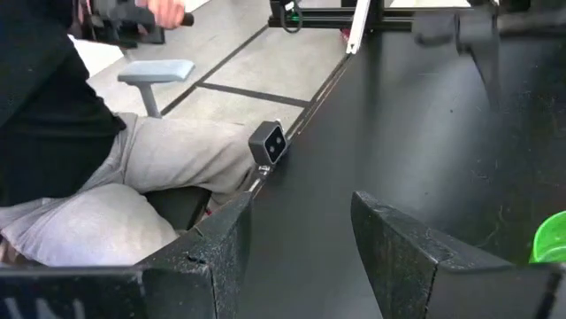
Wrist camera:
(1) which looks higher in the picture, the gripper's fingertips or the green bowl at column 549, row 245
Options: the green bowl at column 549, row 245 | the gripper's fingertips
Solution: the gripper's fingertips
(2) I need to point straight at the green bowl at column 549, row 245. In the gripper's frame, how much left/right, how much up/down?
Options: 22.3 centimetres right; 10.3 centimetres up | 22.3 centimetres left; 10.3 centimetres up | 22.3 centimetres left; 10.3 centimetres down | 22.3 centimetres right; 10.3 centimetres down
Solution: 22.3 centimetres right; 10.3 centimetres down
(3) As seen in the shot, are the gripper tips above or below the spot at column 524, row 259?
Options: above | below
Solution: above
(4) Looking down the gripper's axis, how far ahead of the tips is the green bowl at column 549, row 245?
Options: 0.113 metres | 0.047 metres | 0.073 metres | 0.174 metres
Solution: 0.113 metres
